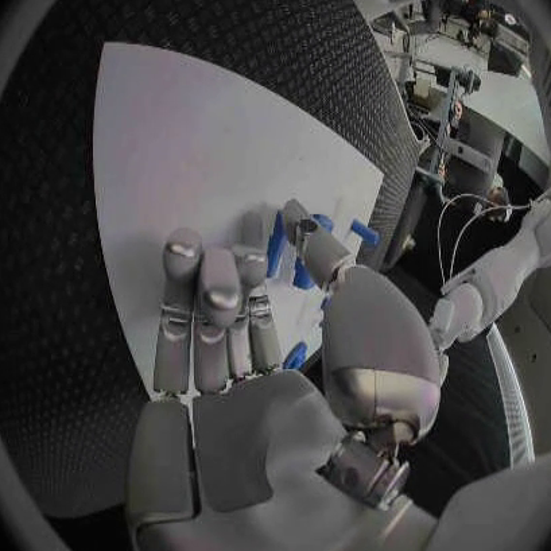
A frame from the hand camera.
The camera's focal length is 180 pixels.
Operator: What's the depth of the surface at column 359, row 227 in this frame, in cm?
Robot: 23.9
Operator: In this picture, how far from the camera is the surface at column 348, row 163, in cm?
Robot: 19.0
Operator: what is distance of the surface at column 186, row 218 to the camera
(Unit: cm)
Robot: 10.0
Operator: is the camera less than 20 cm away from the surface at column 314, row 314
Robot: no
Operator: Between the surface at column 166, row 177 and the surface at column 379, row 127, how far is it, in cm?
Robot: 28.6
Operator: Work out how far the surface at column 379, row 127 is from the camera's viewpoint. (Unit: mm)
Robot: 210
